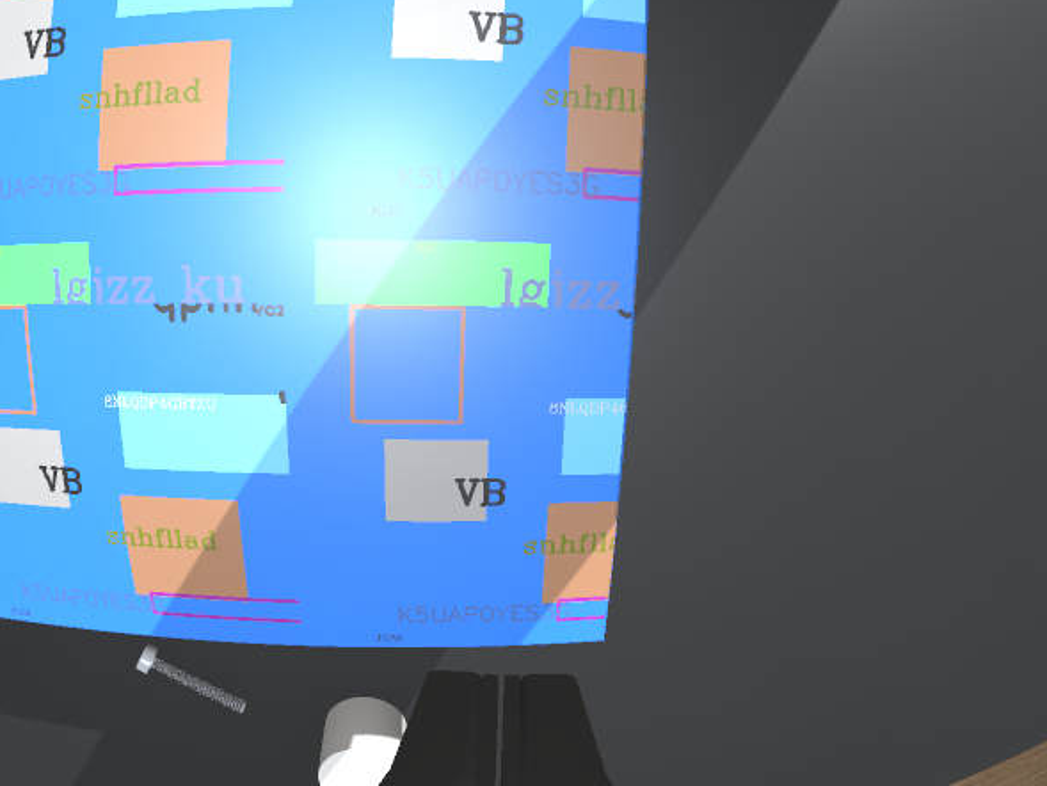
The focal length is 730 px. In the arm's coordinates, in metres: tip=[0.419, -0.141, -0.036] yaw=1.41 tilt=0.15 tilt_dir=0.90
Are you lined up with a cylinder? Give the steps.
Cylinder: pixel (359, 742)
Going straight down, the gripper lands at: (469, 517)
Gap right in the image ≈ -0.035 m
Gap up in the image ≈ -0.121 m
Image right, in the arm's axes = (cos(yaw), sin(yaw)) = (cos(1.41), sin(1.41)) = (0.160, 0.987)
Image up, in the arm's axes = (-sin(yaw), cos(yaw)) = (-0.987, 0.160)
Move = gap right * image right + gap up * image up = -0.035 * (0.160, 0.987) + (-0.121) * (-0.987, 0.160) = (0.114, -0.054) m
Target = tip + move = (0.419, -0.141) + (0.114, -0.054) = (0.533, -0.195) m
Distance to move = sqrt(0.114^2 + (-0.054)^2) = 0.126 m
Lined up (within 0.02 m)? 0.126 >= 0.02, so no
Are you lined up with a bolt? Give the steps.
Bolt: pixel (185, 678)
Going straight down, the gripper lands at: (469, 517)
Gap right in the image ≈ -0.104 m
Gap up in the image ≈ -0.110 m
Image right, in the arm's axes = (cos(yaw), sin(yaw)) = (cos(1.41), sin(1.41)) = (0.160, 0.987)
Image up, in the arm's axes = (-sin(yaw), cos(yaw)) = (-0.987, 0.160)
Move = gap right * image right + gap up * image up = -0.104 * (0.160, 0.987) + (-0.110) * (-0.987, 0.160) = (0.092, -0.120) m
Target = tip + move = (0.419, -0.141) + (0.092, -0.120) = (0.511, -0.261) m
Distance to move = sqrt(0.092^2 + (-0.120)^2) = 0.151 m
Lined up (within 0.02 m)? 0.151 >= 0.02, so no
